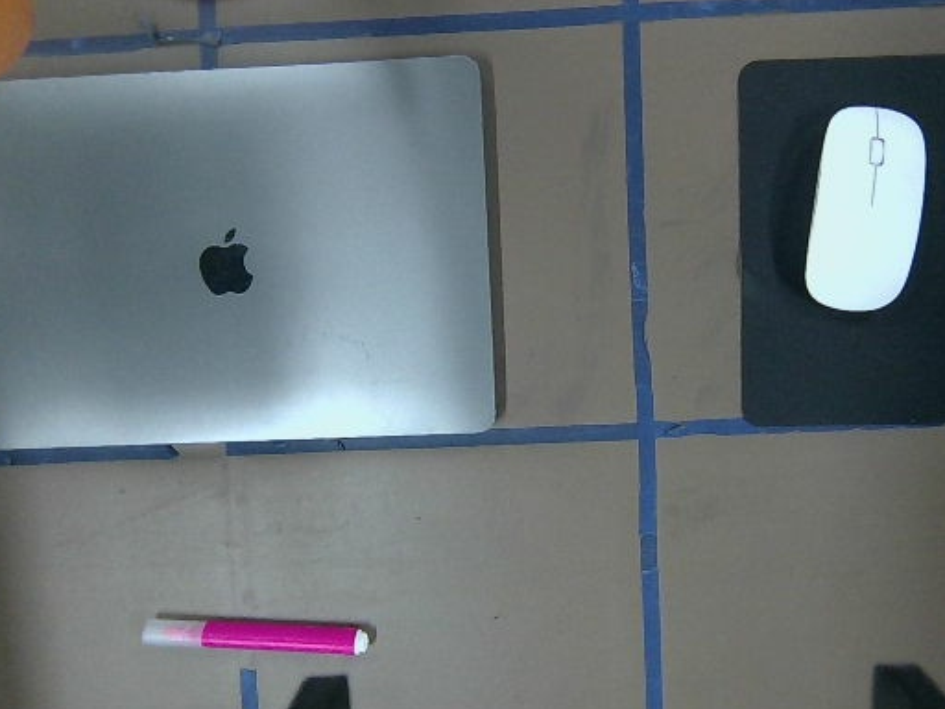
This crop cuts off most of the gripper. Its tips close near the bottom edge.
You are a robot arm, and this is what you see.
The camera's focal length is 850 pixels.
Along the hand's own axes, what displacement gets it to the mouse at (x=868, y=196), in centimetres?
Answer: Right: 16.4cm / up: 12.9cm / forward: 31.6cm
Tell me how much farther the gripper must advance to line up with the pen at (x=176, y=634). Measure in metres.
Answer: Roughly 0.343m
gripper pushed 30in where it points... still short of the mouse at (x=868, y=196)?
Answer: No
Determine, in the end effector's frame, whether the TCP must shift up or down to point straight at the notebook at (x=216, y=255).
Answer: Up
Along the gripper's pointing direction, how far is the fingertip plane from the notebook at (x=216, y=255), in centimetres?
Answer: Roughly 34.3cm
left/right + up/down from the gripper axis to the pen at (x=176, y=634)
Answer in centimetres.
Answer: Left: 23.4cm / down: 12.7cm
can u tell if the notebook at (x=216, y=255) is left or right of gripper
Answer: Left
